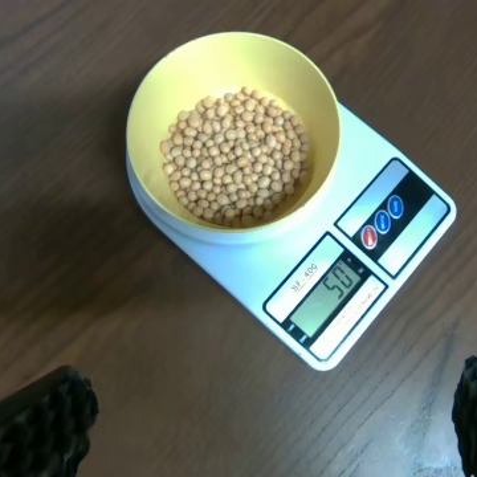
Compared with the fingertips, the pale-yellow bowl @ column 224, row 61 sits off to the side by 0.03 m left.
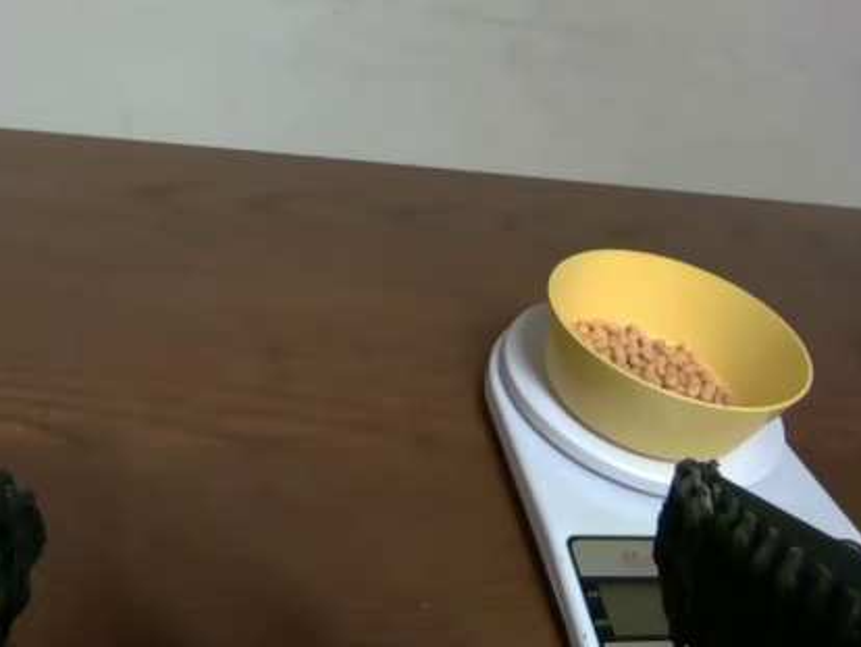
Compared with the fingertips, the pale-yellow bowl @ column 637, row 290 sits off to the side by 0.15 m right.
